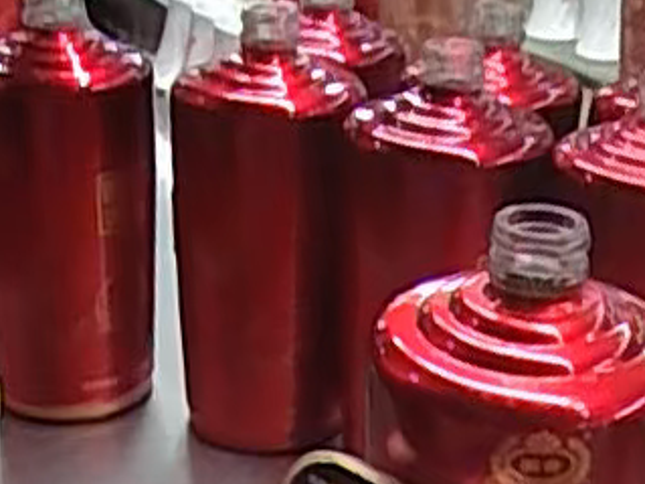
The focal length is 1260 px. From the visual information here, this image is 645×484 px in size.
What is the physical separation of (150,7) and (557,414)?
974mm

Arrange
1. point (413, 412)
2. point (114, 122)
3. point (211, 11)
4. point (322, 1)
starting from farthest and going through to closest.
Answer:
point (211, 11) > point (322, 1) > point (114, 122) > point (413, 412)

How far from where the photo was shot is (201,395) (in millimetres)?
588

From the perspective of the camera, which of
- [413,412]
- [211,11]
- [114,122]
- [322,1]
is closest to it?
[413,412]

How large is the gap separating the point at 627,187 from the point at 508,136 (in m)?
0.06

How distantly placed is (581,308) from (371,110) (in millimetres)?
220

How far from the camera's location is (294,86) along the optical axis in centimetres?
53.0

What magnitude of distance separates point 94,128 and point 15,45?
0.05 meters

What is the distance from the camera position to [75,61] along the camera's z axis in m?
0.55

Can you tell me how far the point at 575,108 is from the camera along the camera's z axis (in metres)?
0.57

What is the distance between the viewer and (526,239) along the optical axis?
12.52 inches

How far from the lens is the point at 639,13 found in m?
0.72

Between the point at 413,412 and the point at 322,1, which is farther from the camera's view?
the point at 322,1

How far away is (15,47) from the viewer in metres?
0.55

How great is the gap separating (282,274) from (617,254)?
16.8 cm

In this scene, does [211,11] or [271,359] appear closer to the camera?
[271,359]

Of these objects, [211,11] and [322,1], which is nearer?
[322,1]

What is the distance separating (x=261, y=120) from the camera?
0.54m

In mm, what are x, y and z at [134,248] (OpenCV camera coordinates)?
(-86, 3, 585)

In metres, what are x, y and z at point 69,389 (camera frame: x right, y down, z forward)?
(-0.116, 0.068, 0.593)

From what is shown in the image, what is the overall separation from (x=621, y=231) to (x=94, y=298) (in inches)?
9.55

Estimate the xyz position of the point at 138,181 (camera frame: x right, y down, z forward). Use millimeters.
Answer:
(-81, -27, 570)

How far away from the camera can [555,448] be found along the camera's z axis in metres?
0.29
